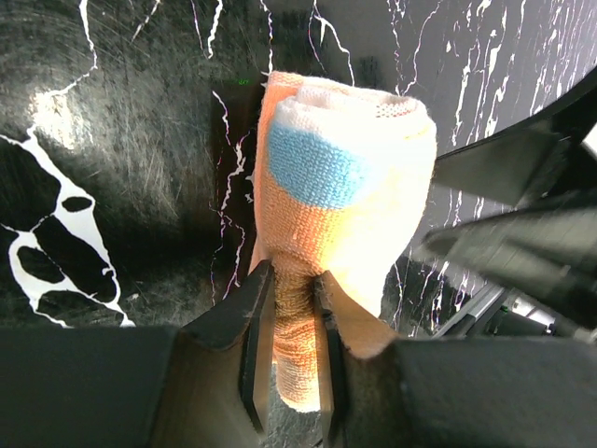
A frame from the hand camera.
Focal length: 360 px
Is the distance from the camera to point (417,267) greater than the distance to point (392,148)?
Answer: Yes
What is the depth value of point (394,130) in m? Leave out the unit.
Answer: 0.107
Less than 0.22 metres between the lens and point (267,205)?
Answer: Yes
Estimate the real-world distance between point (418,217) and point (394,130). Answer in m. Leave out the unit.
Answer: 0.037
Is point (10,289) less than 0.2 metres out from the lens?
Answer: Yes
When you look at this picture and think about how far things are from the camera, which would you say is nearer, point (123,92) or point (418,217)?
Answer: point (123,92)
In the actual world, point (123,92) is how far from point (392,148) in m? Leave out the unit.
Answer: 0.079
